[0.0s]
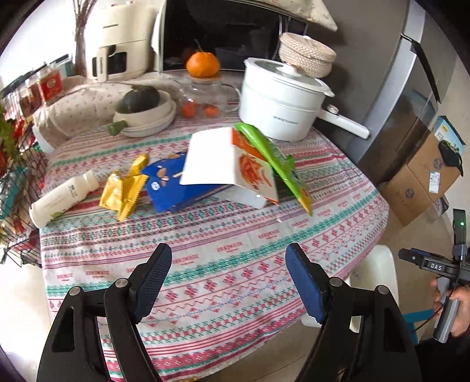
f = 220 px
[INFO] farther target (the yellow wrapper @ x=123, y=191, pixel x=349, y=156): pixel x=349, y=156
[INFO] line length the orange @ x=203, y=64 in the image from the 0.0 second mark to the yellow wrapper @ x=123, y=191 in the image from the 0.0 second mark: 33 cm
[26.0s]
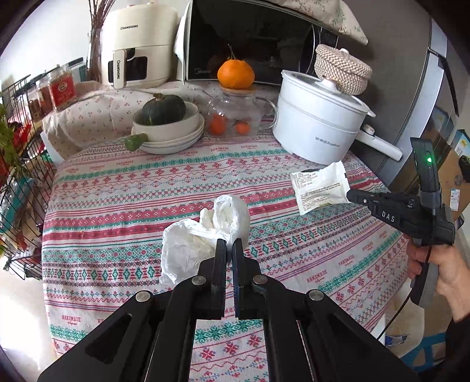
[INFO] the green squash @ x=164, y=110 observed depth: 33 cm
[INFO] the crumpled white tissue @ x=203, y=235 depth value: 11 cm
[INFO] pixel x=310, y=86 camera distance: 28 cm
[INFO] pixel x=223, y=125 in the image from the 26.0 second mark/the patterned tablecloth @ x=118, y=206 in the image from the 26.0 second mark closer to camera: the patterned tablecloth @ x=118, y=206 in the image from the 26.0 second mark
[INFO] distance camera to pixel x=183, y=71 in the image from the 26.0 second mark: 38 cm
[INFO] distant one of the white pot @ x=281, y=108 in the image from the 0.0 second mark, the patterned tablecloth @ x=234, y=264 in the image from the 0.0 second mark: the white pot
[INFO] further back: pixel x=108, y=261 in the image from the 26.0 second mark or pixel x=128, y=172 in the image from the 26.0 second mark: pixel x=128, y=172 in the image from the 26.0 second mark
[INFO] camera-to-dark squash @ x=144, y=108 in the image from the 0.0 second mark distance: 36 cm
